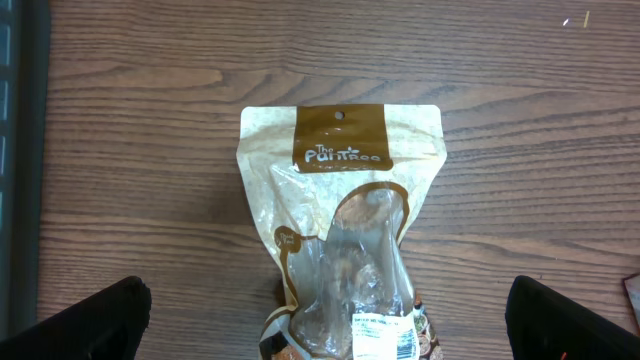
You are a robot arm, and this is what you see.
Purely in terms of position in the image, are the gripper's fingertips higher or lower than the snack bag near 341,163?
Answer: lower
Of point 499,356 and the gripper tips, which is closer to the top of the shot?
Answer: the gripper tips
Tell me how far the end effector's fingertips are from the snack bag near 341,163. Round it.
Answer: approx 6 inches
